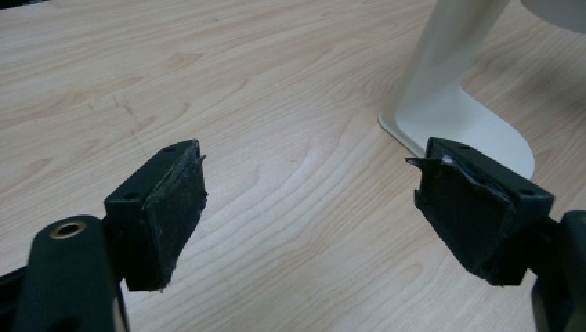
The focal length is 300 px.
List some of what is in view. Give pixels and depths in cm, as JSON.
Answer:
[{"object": "white stand", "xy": [448, 104], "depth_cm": 29.3}]

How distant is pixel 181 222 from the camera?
0.087 meters

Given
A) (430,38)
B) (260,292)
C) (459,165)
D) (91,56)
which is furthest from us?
(91,56)

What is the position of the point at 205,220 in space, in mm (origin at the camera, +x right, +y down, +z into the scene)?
(-63, 39, 215)

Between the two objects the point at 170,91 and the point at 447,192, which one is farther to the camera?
the point at 170,91

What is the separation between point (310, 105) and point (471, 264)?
0.753 feet

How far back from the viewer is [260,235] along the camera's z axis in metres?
0.212

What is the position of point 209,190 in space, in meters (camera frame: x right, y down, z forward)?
(-0.064, 0.018, 0.229)

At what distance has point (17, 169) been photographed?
8.80 inches

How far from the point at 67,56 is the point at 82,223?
0.320 meters

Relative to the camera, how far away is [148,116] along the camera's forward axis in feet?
0.872

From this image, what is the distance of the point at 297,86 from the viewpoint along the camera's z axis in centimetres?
30.7

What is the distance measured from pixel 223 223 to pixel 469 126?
238mm

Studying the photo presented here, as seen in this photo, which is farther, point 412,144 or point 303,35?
point 303,35

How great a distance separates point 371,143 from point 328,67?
4.39 inches

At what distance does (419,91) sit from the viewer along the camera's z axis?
0.263 m

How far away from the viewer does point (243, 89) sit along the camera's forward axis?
0.298 m

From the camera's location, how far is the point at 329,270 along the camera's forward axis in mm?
202
